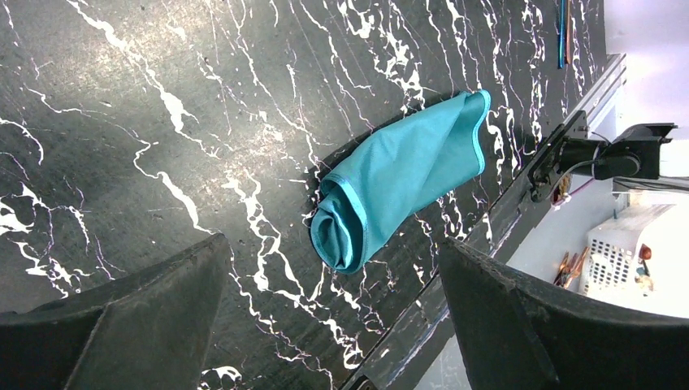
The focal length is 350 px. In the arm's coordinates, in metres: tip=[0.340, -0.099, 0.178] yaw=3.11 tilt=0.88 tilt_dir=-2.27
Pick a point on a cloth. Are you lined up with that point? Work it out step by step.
Cloth: pixel (419, 156)
Where the gripper would land if lowered vertically: (210, 183)
Error right in the image: about 0.211 m
Error up in the image: about 0.011 m
Image right, in the arm's axes = (cos(yaw), sin(yaw)) = (cos(3.11), sin(3.11)) = (-1.000, 0.032)
Image up, in the arm's axes = (-sin(yaw), cos(yaw)) = (-0.032, -1.000)
Move = error right * image right + error up * image up = 0.211 * (-1.000, 0.032) + 0.011 * (-0.032, -1.000) = (-0.211, -0.004) m
New position = tip + move = (0.340, -0.099) + (-0.211, -0.004) = (0.129, -0.103) m
Distance to move = sqrt((-0.211)^2 + (-0.004)^2) = 0.211 m
Lined up (within 0.02 m)? 0.211 >= 0.02, so no
